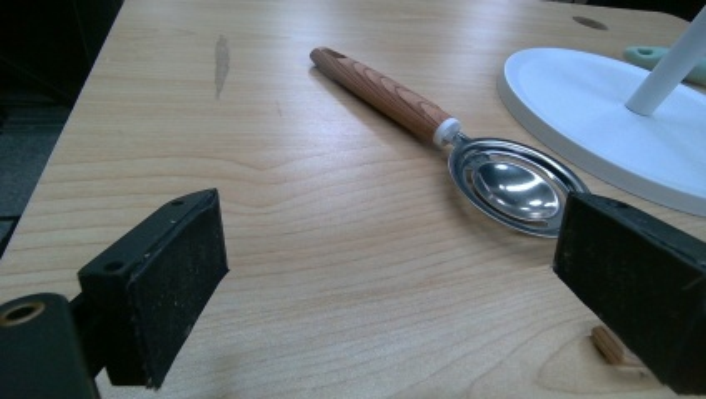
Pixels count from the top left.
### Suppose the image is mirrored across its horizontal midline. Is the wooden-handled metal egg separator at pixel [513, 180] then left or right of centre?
right

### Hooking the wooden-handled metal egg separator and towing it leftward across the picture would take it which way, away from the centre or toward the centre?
toward the centre

